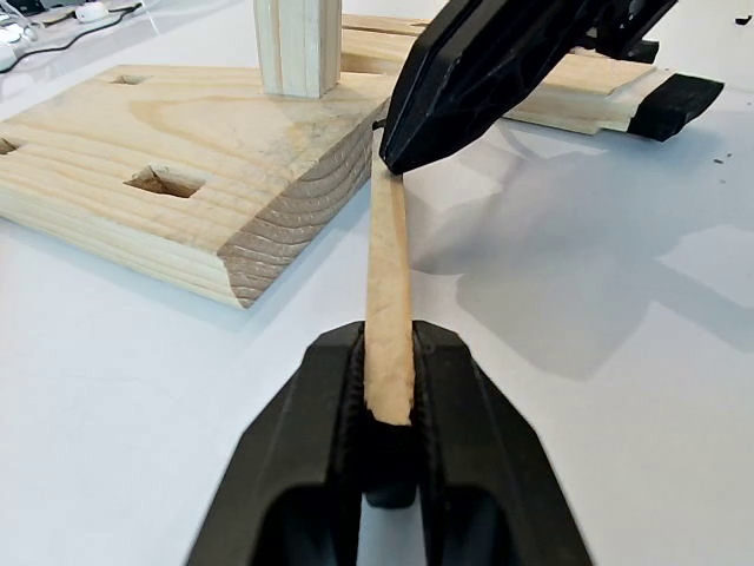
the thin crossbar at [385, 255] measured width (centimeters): 1.1
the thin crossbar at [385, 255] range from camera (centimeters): 9.8
